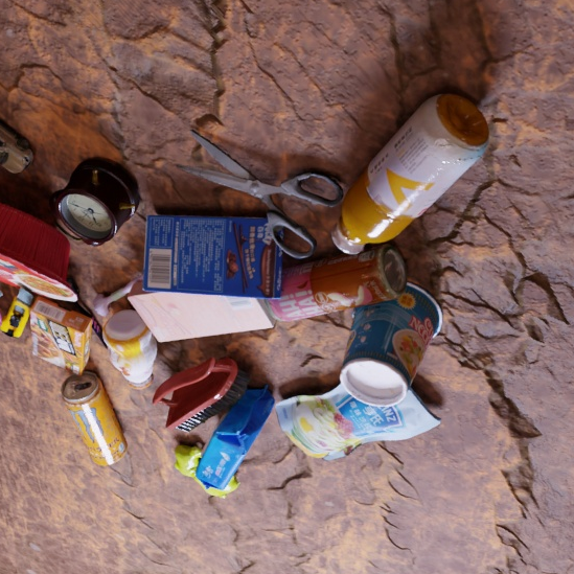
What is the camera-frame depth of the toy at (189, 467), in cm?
137.8
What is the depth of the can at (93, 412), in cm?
136.6
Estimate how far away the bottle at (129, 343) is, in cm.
121.5
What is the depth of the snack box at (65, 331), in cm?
125.4
